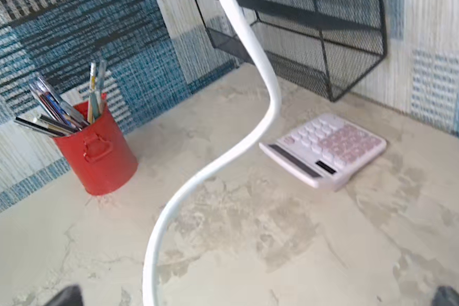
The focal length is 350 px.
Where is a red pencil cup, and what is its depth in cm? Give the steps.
Pixel: (97, 153)
Edge pixels: (84, 128), (121, 186)
Size in the image = sqrt((121 - 84)^2 + (186 - 128)^2) = 69 px
Real size: about 10.9 cm
Depth = focal length * real size / size in the image = 350 * 10.9 / 69 = 55.3 cm
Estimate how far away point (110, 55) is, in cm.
70.8
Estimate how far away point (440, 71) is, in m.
0.49
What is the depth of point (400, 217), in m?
0.41
